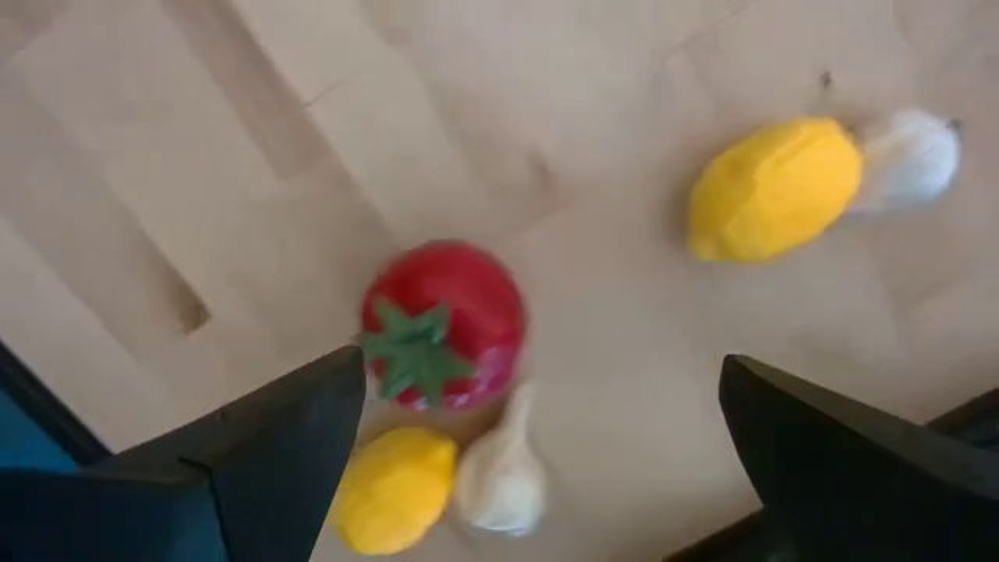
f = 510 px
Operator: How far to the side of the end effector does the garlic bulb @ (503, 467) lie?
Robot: Around 1.1 cm left.
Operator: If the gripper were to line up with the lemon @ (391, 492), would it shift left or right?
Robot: The answer is left.
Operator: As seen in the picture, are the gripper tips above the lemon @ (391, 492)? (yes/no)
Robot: Yes.
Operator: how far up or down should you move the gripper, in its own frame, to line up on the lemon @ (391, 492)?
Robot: You'd move 10.6 cm down.
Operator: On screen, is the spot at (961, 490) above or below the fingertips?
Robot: In the camera image, the spot at (961, 490) is below the fingertips.
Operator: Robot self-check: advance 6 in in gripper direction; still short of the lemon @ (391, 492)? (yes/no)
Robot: no
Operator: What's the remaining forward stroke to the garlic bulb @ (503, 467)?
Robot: Looks like 8.9 cm.
